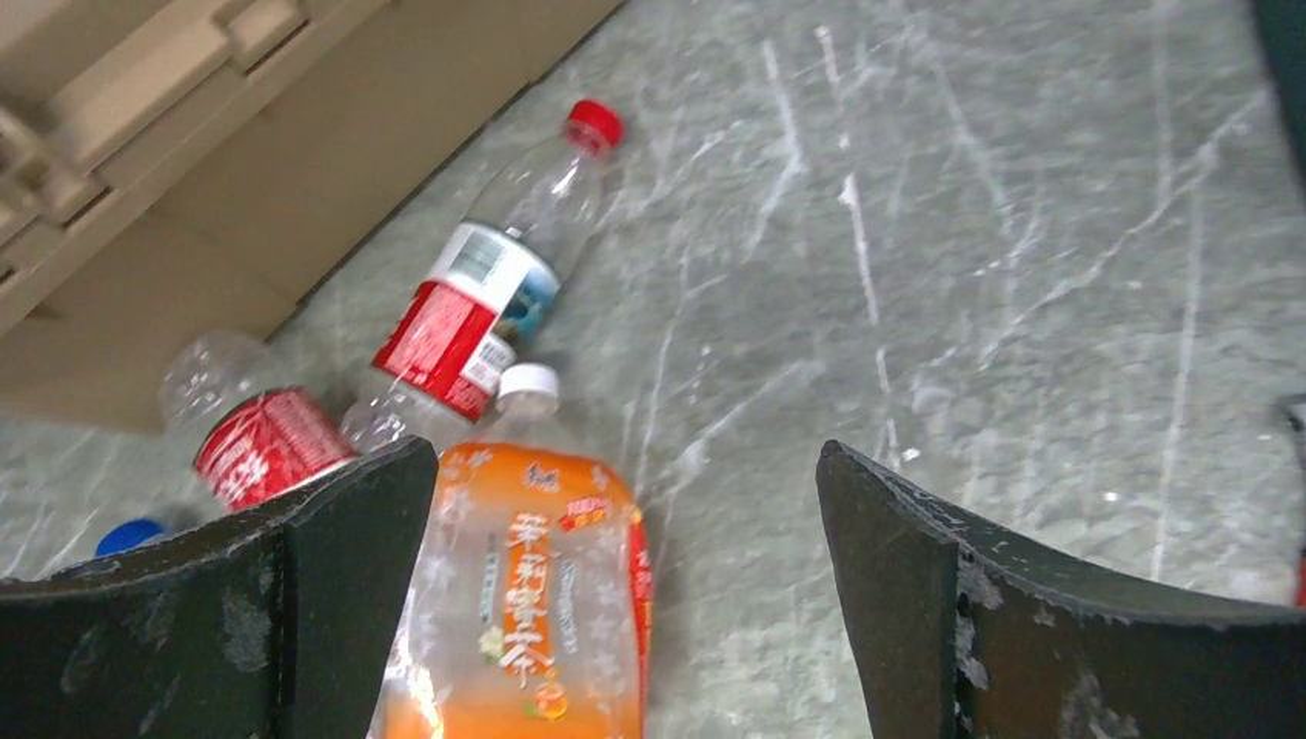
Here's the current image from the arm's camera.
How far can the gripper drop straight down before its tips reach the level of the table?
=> about 220 millimetres
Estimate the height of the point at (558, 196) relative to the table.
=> about 28 millimetres
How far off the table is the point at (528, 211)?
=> about 41 millimetres
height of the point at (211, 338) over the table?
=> about 53 millimetres
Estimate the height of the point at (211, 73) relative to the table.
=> about 178 millimetres
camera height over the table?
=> about 368 millimetres
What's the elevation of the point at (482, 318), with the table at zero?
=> about 59 millimetres
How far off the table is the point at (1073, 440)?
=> about 0 millimetres
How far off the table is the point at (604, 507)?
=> about 58 millimetres
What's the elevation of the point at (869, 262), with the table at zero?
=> about 0 millimetres
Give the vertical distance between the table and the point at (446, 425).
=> about 50 millimetres
